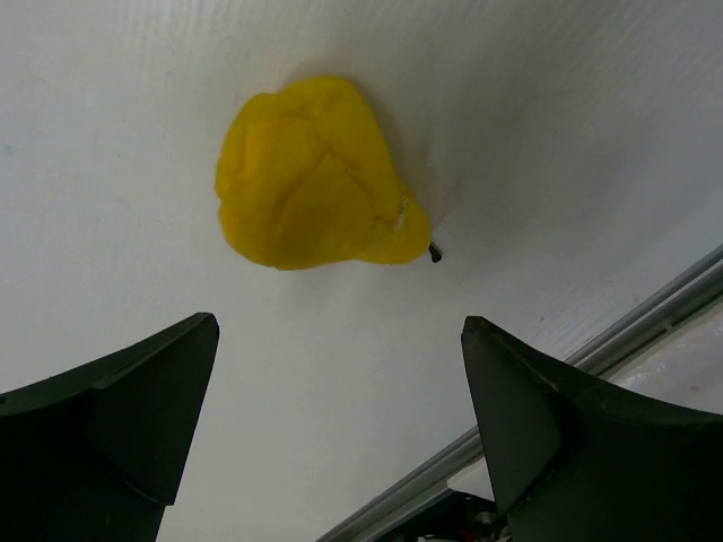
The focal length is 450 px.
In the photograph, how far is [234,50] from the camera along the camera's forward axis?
6.25 inches

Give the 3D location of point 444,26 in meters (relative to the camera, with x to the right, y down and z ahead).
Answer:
(0.031, -0.085, 0.150)

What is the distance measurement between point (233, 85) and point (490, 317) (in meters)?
0.171

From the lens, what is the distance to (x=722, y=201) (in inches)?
7.43

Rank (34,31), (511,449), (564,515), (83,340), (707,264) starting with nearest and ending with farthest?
1. (564,515)
2. (511,449)
3. (34,31)
4. (707,264)
5. (83,340)

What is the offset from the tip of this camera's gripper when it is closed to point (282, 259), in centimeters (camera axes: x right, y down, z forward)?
(-1.9, -2.2, 0.3)

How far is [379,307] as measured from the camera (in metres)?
0.242

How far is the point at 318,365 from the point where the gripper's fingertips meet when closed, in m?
0.136

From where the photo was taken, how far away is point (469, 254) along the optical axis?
0.704 ft

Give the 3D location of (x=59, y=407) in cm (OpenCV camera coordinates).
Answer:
(-4.9, 2.2, 7.3)

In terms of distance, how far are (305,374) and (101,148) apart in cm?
17.2

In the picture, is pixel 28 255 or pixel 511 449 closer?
pixel 511 449

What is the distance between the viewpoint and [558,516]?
0.080 meters

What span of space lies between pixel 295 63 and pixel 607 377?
0.806 ft

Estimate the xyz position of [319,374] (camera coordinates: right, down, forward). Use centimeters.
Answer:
(-2.2, 6.4, 28.5)

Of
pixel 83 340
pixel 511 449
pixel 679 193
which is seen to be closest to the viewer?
pixel 511 449

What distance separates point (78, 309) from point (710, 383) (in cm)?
38.0

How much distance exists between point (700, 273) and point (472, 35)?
0.166 m

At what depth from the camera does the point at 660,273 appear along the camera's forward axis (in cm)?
21.6

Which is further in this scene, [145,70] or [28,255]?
[28,255]

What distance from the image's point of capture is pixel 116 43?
159 millimetres

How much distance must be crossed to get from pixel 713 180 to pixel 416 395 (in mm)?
197

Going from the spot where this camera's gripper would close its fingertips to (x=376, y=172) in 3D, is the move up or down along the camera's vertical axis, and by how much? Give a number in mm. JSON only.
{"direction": "up", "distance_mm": 53}

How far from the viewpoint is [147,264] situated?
9.02 inches

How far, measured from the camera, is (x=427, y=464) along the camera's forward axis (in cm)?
36.1

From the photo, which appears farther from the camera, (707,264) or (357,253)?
(707,264)

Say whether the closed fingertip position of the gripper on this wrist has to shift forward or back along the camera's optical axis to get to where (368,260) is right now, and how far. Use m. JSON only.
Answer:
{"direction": "forward", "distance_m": 0.027}
